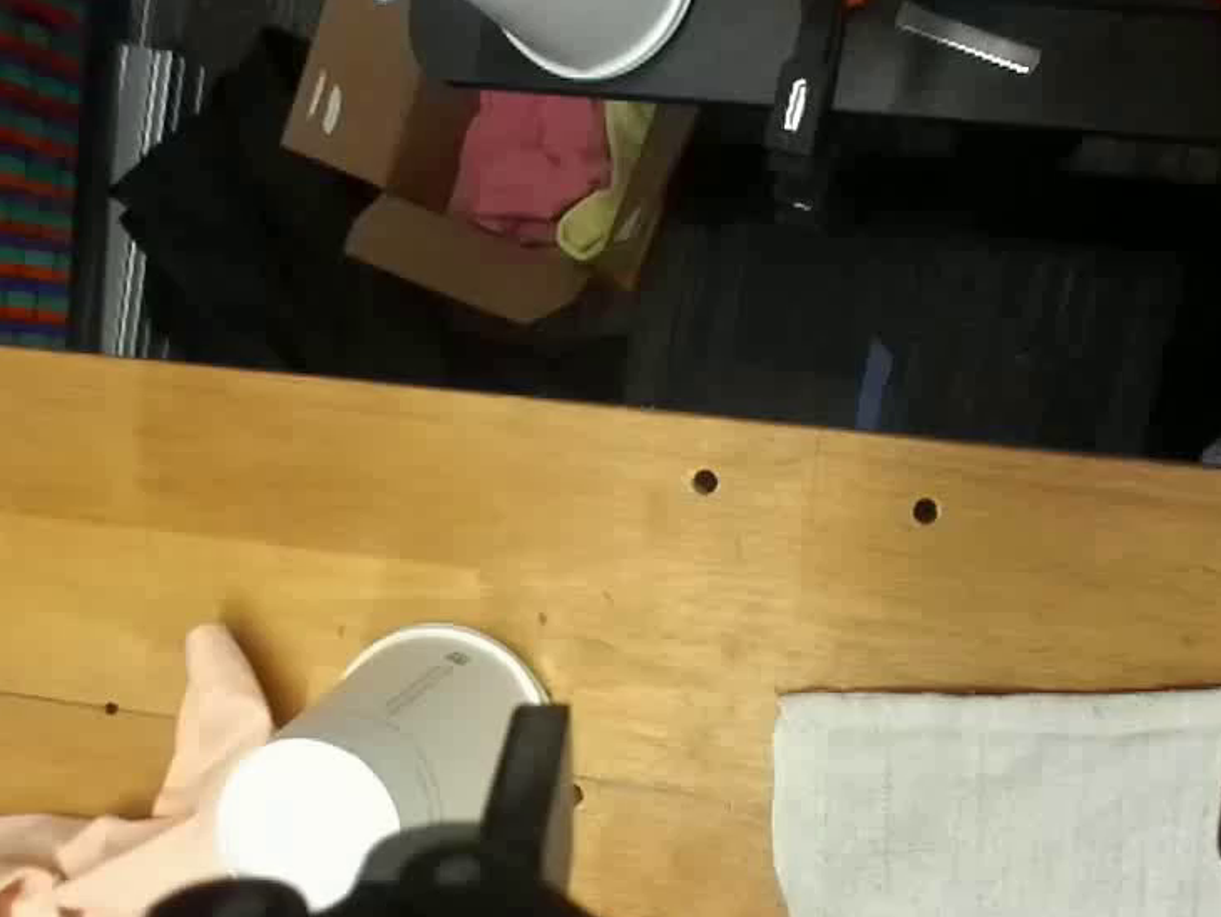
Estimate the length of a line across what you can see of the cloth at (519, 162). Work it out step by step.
Actual span ≈ 15.0 cm
Endpoints: (460, 150), (608, 181)
Apparent span = √((608 − 460)² + (181 − 150)²) = 151 px
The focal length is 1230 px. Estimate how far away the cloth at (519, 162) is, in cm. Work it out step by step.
Depth = focal length × actual span ÷ apparent span = 1230 × 15.0 ÷ 151 = 122.2 cm
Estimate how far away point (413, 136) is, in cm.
112.6
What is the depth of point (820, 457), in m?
0.452
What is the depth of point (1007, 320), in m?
1.240
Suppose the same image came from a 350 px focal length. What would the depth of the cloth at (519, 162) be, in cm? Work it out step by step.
Depth = focal length × actual span ÷ apparent span = 350 × 15.0 ÷ 151 = 34.8 cm
